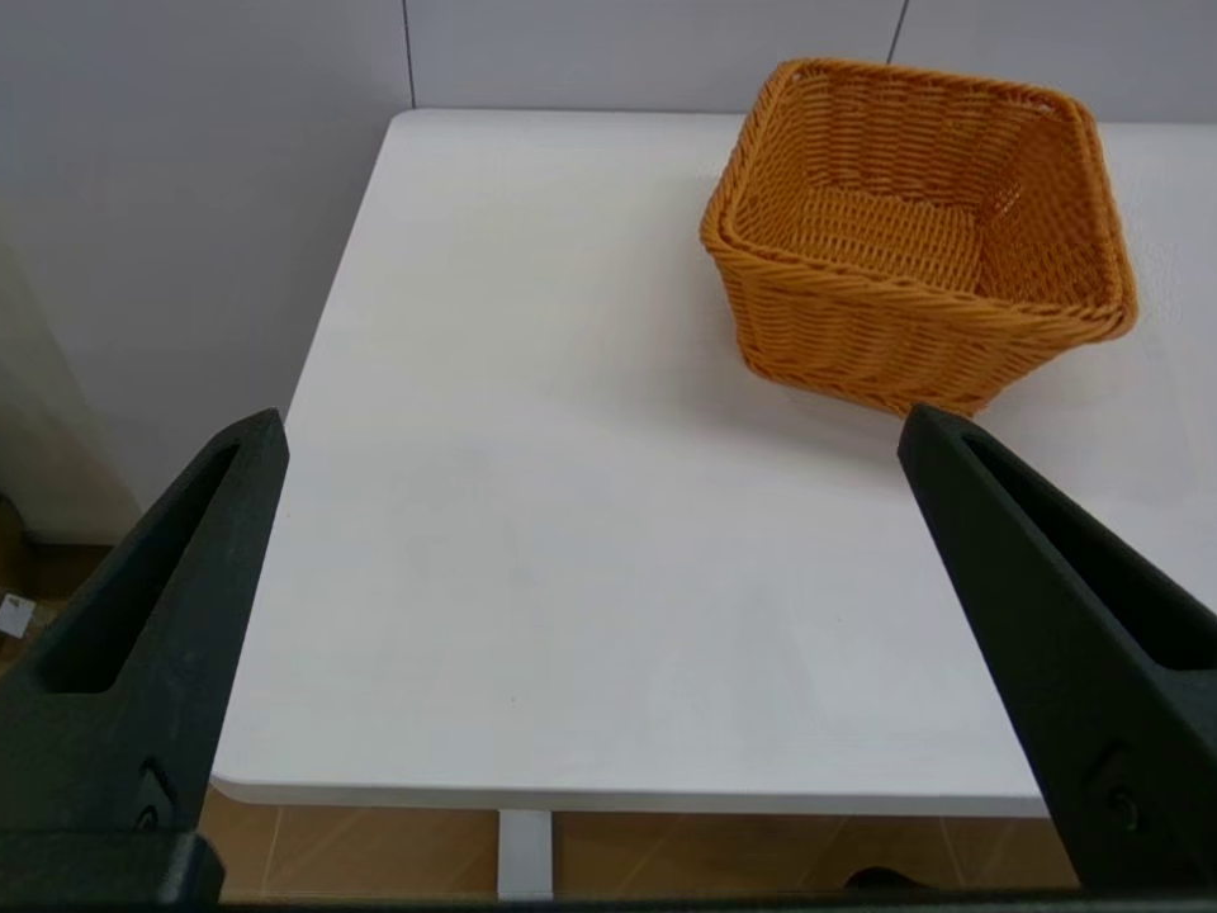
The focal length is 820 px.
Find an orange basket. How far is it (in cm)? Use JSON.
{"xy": [920, 235], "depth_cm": 54.4}
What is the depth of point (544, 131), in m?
0.67
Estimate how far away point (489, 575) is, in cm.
35.4
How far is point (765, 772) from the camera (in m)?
0.30
